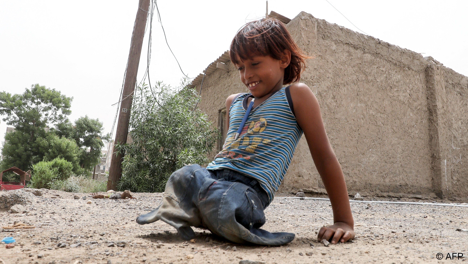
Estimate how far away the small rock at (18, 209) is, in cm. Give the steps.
Edge pixels: (9, 209), (25, 208)
Real span ≈ 12.6 cm
Span in pixels = √((25 − 9)² + (209 − 208)²) = 16 px
Focal length ≈ 300 px
Depth = focal length × real span ÷ span in pixels = 300 × 12.6 ÷ 16 = 236.2 cm
